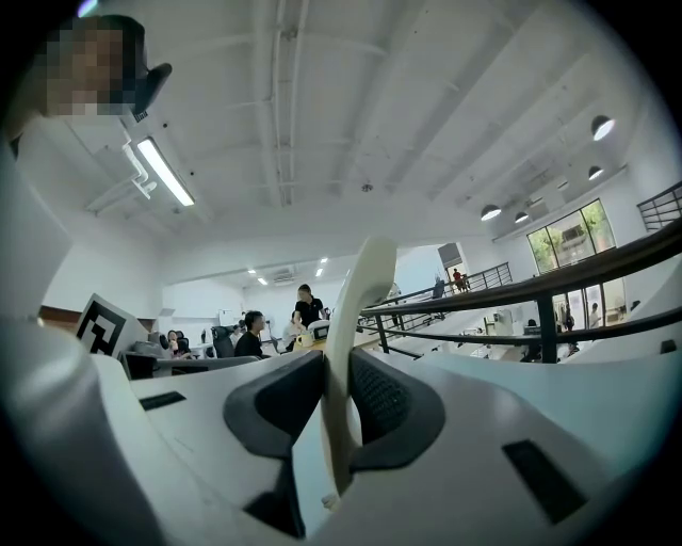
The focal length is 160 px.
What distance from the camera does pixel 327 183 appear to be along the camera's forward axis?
3237 mm

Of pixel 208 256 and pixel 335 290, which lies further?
pixel 335 290

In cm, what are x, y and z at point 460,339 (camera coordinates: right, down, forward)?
(64.8, 37.5, 71.0)

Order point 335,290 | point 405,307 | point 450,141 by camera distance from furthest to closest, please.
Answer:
point 335,290 → point 450,141 → point 405,307

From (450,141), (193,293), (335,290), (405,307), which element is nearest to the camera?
(405,307)

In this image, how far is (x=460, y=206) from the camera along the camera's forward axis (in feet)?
14.394

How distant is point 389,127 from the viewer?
2.134 metres

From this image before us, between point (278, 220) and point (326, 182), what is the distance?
129.1cm

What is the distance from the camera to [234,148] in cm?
181.9

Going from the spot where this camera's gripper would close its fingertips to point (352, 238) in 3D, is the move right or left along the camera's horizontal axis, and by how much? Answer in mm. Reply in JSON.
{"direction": "right", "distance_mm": 266}

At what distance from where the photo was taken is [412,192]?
407.6 centimetres

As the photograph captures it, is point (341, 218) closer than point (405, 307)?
No

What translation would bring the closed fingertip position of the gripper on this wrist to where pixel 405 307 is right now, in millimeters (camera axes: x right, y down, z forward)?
(495, 229, 1041)

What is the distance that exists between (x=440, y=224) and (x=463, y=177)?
1466mm

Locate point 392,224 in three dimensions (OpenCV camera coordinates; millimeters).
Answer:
(1313, -1162, 3883)

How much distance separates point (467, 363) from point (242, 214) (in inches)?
160.37

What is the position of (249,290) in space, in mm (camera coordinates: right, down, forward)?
(-3832, 855, 6226)

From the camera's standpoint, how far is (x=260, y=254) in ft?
10.231

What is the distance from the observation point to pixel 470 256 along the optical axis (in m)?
4.512

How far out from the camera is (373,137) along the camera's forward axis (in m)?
2.248

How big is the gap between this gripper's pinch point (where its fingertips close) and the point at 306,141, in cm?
301.4

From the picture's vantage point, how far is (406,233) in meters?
3.949

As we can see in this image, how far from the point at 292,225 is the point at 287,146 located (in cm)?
160.2

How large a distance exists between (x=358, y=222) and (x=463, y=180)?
315.1cm

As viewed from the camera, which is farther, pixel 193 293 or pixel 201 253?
pixel 193 293

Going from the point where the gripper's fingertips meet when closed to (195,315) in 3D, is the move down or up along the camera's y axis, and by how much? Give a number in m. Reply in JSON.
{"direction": "down", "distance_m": 1.273}

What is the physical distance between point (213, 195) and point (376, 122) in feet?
10.588
